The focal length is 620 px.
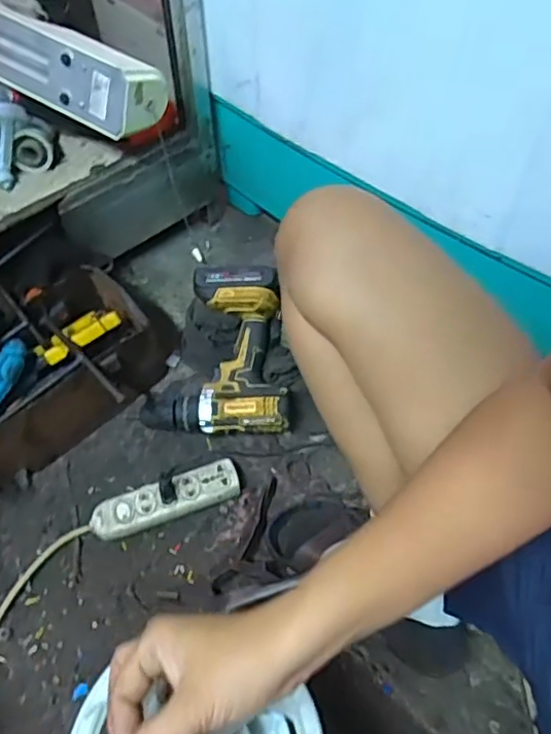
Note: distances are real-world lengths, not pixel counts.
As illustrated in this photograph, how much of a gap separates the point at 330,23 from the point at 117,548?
2.156 feet

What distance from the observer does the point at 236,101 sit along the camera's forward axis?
0.844 m

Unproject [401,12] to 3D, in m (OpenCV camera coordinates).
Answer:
(0.133, -0.376, 0.650)

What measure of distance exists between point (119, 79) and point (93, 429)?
0.440 metres

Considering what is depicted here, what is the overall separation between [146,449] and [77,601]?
199mm

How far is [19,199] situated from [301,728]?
0.761 metres

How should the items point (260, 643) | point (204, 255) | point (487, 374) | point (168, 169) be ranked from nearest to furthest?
point (260, 643), point (487, 374), point (168, 169), point (204, 255)

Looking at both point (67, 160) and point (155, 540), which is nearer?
point (155, 540)

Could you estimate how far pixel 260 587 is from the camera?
676 mm

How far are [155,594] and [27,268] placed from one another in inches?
17.50

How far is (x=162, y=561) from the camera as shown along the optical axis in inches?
29.02

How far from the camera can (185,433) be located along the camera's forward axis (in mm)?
830

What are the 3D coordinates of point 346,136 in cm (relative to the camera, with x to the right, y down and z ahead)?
(8.9, -29.0, 77.7)

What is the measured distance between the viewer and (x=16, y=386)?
2.445ft

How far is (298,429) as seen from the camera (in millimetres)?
842

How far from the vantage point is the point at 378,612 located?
13.90 inches

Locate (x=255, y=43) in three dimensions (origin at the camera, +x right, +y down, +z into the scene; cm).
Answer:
(-2.4, -39.7, 75.3)

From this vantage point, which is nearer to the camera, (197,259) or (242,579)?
(242,579)

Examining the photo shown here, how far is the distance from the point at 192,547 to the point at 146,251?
1.632 feet

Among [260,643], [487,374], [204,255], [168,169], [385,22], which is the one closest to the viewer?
[260,643]

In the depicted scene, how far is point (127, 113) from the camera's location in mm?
724

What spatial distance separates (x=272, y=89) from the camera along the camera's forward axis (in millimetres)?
785

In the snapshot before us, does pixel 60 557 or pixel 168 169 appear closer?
pixel 60 557
